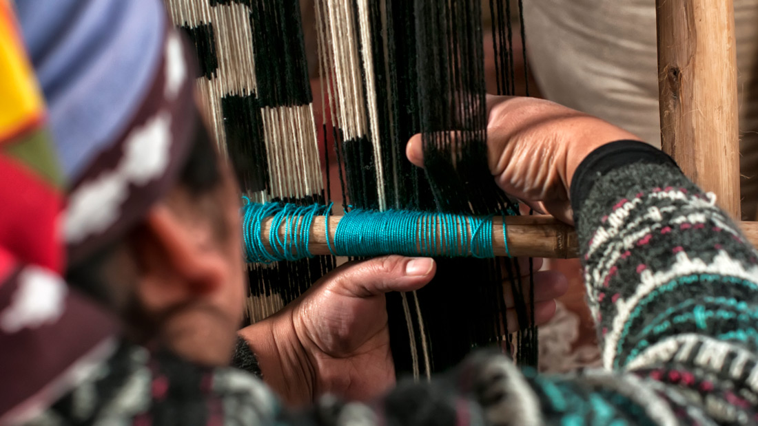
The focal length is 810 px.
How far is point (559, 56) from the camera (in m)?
0.526
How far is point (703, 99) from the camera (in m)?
0.394
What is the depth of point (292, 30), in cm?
46.6
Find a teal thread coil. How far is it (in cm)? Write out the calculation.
Pixel: (363, 232)
Edge pixels: (242, 230), (504, 235)
Size in pixels = √((504 − 242)² + (235 − 230)²) = 262 px
Physical size ≈ 14.5 cm
Depth = focal length × physical size / size in pixels = 810 × 14.5 / 262 = 44.8 cm
